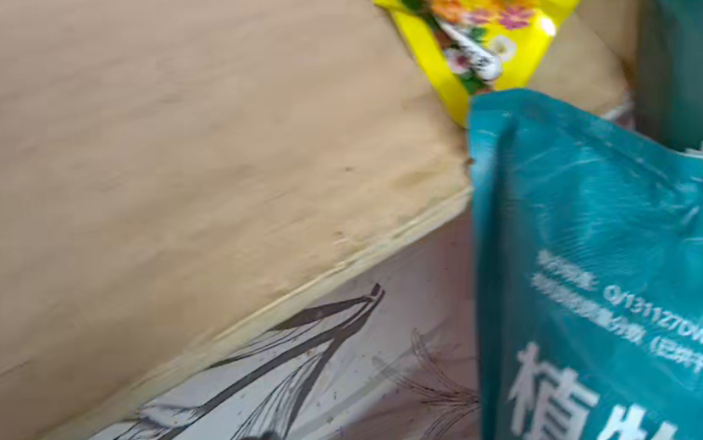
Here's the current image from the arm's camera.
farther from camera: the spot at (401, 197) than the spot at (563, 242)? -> Yep.
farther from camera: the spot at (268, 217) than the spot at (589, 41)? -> Nope.
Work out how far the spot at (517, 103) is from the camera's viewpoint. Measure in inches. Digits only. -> 6.7
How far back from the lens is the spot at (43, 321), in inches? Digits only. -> 6.9
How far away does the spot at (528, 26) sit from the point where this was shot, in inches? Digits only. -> 7.2
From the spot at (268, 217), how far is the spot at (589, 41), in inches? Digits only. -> 5.5
